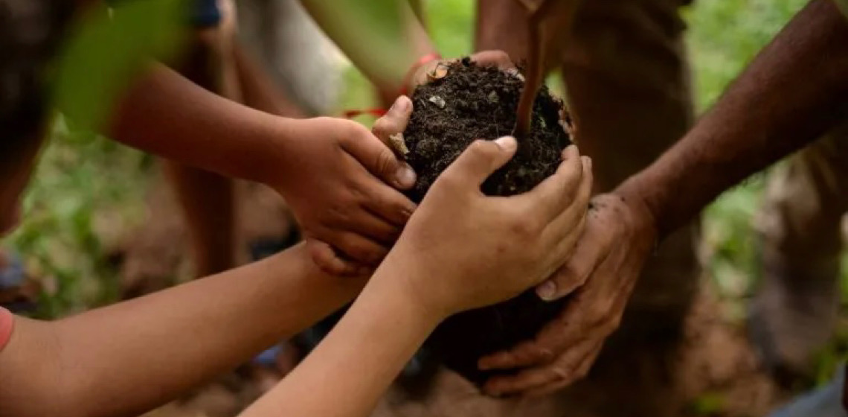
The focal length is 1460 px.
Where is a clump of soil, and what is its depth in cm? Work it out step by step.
Pixel: (533, 163)
Edge pixels: (480, 66), (488, 374)
Span in pixels = √((488 − 480)² + (374 − 66)²) = 308 px
Physical span ≈ 17.3 cm
Depth = focal length × physical span ÷ span in pixels = 1460 × 17.3 ÷ 308 = 82.0 cm
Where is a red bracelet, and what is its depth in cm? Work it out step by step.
Pixel: (402, 88)
Edge pixels: (347, 118), (437, 53)
Span in pixels = √((437 − 347)² + (118 − 53)²) = 111 px
Physical span ≈ 6.9 cm
Depth = focal length × physical span ÷ span in pixels = 1460 × 6.9 ÷ 111 = 90.8 cm
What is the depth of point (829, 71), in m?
0.853
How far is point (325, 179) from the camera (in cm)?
82.2
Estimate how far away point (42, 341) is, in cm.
80.8
